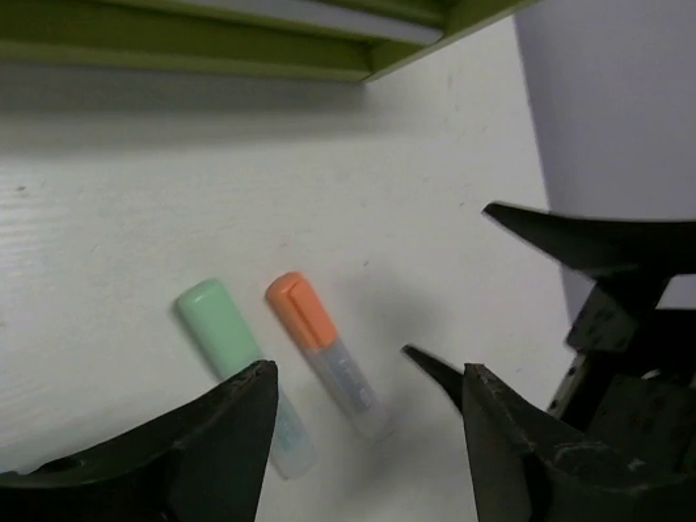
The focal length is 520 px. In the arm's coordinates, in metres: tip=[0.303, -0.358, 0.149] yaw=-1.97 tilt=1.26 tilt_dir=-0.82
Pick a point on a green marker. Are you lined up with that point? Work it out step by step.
Green marker: pixel (219, 329)
Going straight down, the gripper lands at: (144, 382)
Gap right in the picture ≈ 0.026 m
Gap up in the picture ≈ 0.026 m
Picture right, in the arm's axes = (cos(yaw), sin(yaw)) = (cos(-1.97), sin(-1.97)) = (-0.389, -0.921)
Picture up, in the arm's axes = (-sin(yaw), cos(yaw)) = (0.921, -0.389)
Move = gap right × picture right + gap up × picture up = 0.026 × (-0.389, -0.921) + 0.026 × (0.921, -0.389) = (0.014, -0.034) m
Goal = tip + move = (0.303, -0.358) + (0.014, -0.034) = (0.317, -0.392) m
Length of the move = √(0.014² + (-0.034)²) = 0.037 m
Lined up (within 0.02 m)? 0.037 ≥ 0.02, so no
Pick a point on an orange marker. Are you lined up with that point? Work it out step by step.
Orange marker: pixel (292, 297)
Going straight down, the gripper lands at: (144, 382)
Gap right in the picture ≈ 0.069 m
Gap up in the picture ≈ 0.048 m
Picture right, in the arm's axes = (cos(yaw), sin(yaw)) = (cos(-1.97), sin(-1.97)) = (-0.389, -0.921)
Picture up, in the arm's axes = (-sin(yaw), cos(yaw)) = (0.921, -0.389)
Move = gap right × picture right + gap up × picture up = 0.069 × (-0.389, -0.921) + 0.048 × (0.921, -0.389) = (0.017, -0.082) m
Goal = tip + move = (0.303, -0.358) + (0.017, -0.082) = (0.320, -0.440) m
Length of the move = √(0.017² + (-0.082)²) = 0.084 m
Lined up (within 0.02 m)? 0.084 ≥ 0.02, so no
